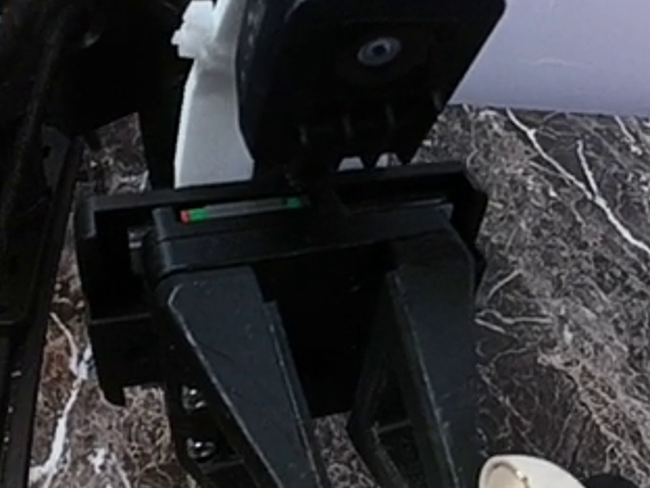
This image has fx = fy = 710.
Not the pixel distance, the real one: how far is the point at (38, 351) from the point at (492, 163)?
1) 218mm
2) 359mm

2

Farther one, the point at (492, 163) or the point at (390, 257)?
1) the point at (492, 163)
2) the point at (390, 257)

1

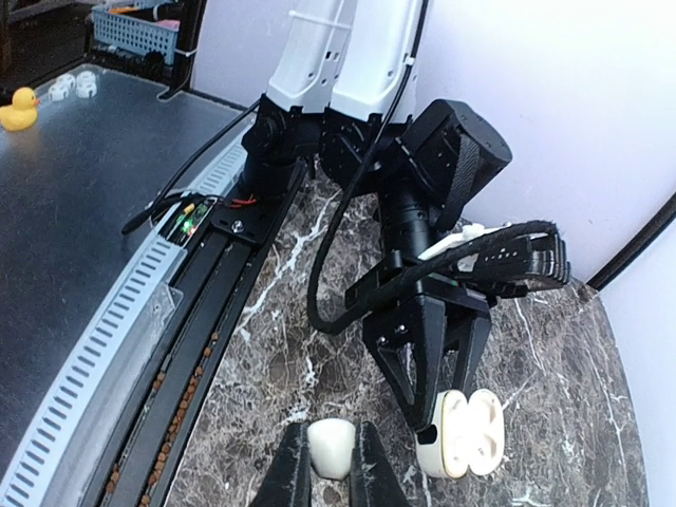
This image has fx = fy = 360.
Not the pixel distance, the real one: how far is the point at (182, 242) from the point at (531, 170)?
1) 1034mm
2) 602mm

2

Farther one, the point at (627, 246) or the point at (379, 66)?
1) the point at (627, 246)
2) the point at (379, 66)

1

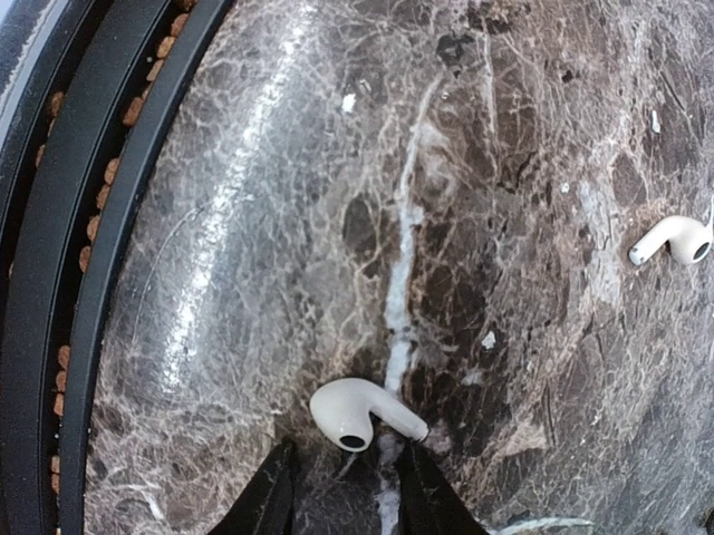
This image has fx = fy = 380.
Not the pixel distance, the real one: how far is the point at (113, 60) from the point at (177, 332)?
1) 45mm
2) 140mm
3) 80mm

3

